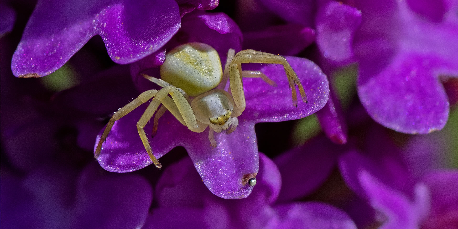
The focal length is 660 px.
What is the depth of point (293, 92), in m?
0.042
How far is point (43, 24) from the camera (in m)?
0.042
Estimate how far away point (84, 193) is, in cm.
4.6
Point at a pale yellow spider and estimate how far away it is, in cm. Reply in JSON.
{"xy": [201, 90], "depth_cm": 4.4}
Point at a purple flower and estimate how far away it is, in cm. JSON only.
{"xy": [229, 146], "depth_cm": 4.3}
